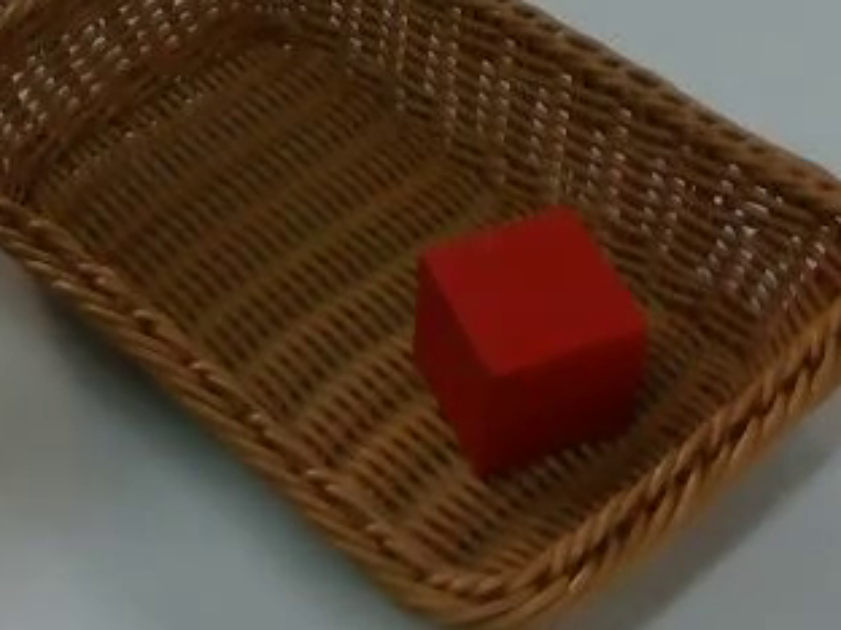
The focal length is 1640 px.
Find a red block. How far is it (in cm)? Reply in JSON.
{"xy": [529, 348], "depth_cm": 44.5}
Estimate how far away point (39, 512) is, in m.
0.487
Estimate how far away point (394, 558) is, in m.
0.409
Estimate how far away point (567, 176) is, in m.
0.538
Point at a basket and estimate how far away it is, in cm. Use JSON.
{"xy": [222, 119], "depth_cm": 58.5}
